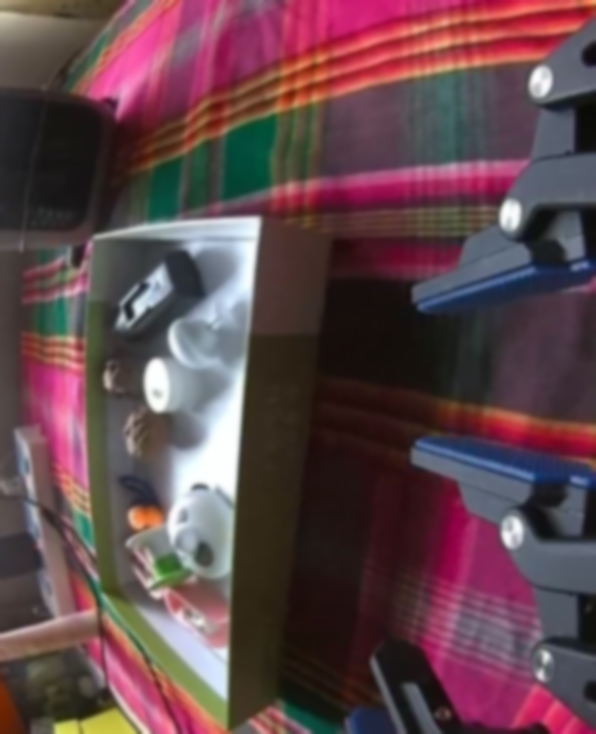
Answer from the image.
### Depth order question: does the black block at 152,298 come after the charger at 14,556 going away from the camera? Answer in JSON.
{"answer": false}

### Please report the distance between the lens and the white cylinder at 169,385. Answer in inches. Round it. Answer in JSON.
{"answer_in": 8}

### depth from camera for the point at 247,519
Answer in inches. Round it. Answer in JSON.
{"answer_in": 6}

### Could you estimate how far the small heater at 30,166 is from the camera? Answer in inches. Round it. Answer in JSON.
{"answer_in": 10}

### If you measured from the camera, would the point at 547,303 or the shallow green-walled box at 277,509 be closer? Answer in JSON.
{"answer": "point at 547,303"}

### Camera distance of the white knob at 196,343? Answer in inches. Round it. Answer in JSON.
{"answer_in": 8}

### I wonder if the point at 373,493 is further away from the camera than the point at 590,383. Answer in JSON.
{"answer": true}

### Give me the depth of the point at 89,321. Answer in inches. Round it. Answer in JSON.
{"answer_in": 9}

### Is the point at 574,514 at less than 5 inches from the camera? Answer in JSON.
{"answer": true}

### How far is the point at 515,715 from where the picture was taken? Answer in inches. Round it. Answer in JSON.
{"answer_in": 5}

